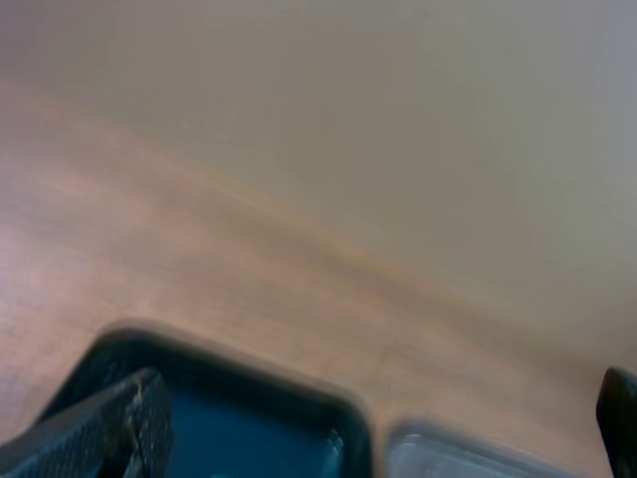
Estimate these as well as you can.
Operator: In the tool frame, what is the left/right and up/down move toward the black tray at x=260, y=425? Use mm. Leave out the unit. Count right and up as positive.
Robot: (-86, -178)
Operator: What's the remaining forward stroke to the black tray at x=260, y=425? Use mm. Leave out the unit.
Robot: 143
